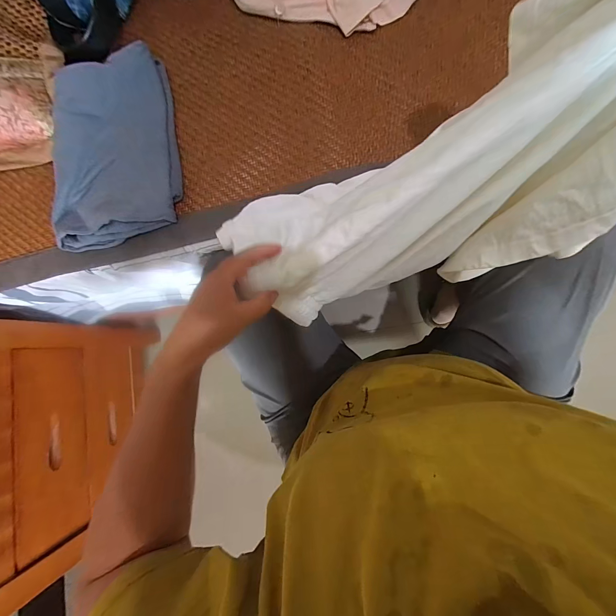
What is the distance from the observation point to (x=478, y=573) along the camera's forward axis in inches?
6.02

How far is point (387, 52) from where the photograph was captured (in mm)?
419

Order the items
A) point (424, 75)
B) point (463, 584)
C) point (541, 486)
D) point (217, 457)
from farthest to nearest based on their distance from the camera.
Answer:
point (217, 457), point (424, 75), point (541, 486), point (463, 584)

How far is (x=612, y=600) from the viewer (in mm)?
137

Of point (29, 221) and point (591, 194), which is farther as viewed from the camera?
point (29, 221)

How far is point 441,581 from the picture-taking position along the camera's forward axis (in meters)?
0.15

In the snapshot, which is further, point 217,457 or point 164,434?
point 217,457

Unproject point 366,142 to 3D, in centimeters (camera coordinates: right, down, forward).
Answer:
(7.8, -22.3, 41.3)

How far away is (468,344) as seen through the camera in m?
0.47

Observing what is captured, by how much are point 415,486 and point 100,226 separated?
472 millimetres

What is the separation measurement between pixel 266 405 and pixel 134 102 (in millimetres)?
487

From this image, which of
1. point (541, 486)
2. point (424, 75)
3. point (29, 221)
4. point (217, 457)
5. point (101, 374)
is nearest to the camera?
point (541, 486)

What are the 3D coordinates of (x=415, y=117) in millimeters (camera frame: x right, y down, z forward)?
(142, -253, 407)

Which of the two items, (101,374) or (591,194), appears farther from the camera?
(101,374)

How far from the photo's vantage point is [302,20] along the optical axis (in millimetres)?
434

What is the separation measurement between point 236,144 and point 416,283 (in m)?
0.59

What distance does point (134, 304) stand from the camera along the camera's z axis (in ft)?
2.21

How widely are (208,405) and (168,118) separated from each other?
772 millimetres

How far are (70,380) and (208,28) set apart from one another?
70.8 centimetres

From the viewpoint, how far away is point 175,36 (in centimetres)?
47.5

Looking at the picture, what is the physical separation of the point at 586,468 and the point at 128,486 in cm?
33.8

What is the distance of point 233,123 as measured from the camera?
445 millimetres

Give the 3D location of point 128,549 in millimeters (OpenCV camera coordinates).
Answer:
(-152, 204, 259)
